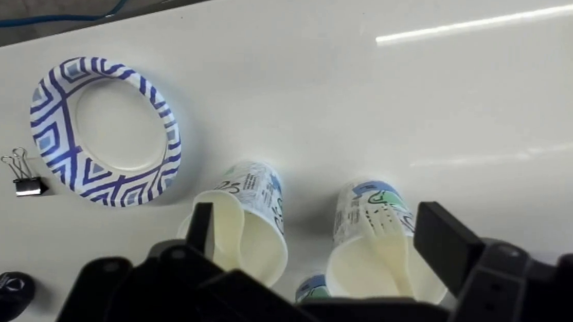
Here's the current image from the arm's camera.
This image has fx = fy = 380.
For the log: distance between the cup seen at [359, 278] and the patterned paper plate seen at [119, 187]? Reply in plain English. The segment joining the cup seen at [359, 278] and the patterned paper plate seen at [119, 187] has a length of 0.25 m.
width of the patterned paper plate? Reply in plain English. The real width of the patterned paper plate is roughly 0.15 m.
depth of the patterned paper plate
Reply in plain English. The patterned paper plate appears at a camera distance of 0.39 m.
How far from the camera would you say the cup seen at [359, 278] is? Reply in plain English. Measured from the camera, the cup seen at [359, 278] is 0.30 m away.
